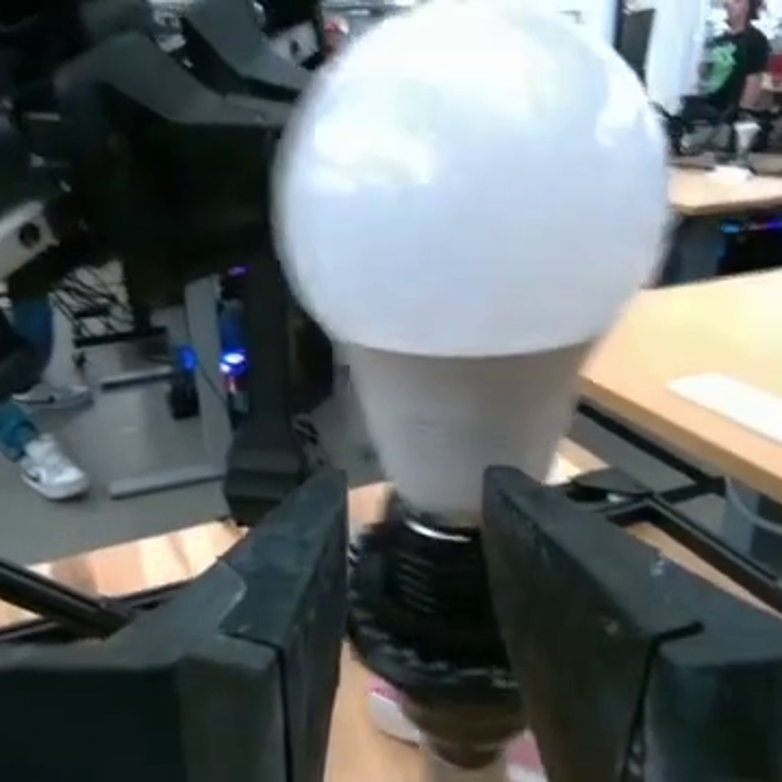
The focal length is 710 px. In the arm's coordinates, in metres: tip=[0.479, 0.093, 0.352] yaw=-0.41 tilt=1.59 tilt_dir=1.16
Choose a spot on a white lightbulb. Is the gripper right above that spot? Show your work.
White lightbulb: pixel (472, 183)
Spot straight below the gripper: (415, 503)
Offset right in the picture ≈ 0.010 m
Offset up in the picture ≈ -0.002 m
Picture right, in the arm's axes = (cos(yaw), sin(yaw)) = (cos(-0.41), sin(-0.41)) = (0.917, -0.399)
Picture up, in the arm's axes = (-sin(yaw), cos(yaw)) = (0.399, 0.917)
Move = offset right * picture right + offset up * picture up = 0.010 * (0.917, -0.399) + (-0.002) * (0.399, 0.917) = (0.008, -0.006) m
Goal = tip + move = (0.479, 0.093) + (0.008, -0.006) = (0.487, 0.087) m
Length of the move = sqrt(0.008^2 + (-0.006)^2) = 0.010 m
Lined up (within 0.02 m)? 0.010 < 0.02, so yes
